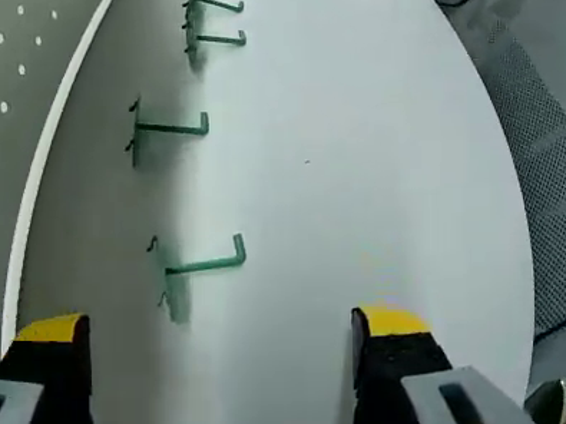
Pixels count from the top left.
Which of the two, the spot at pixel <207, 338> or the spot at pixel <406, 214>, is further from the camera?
The spot at pixel <406, 214>
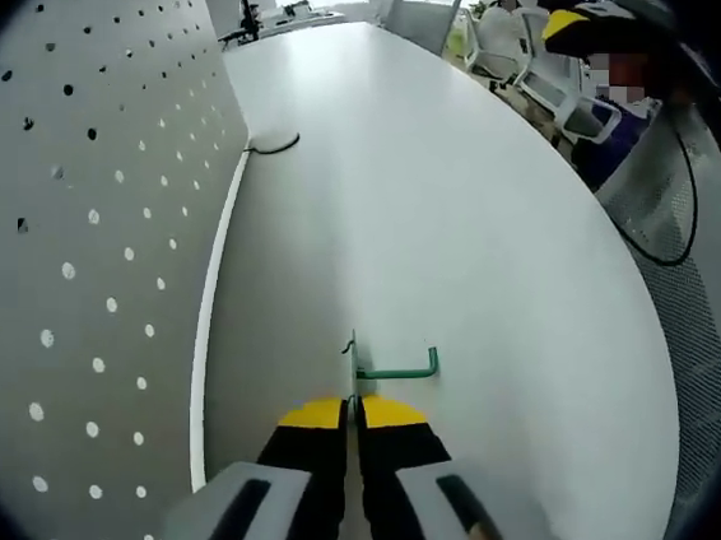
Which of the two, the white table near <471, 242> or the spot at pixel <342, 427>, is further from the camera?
The white table near <471, 242>
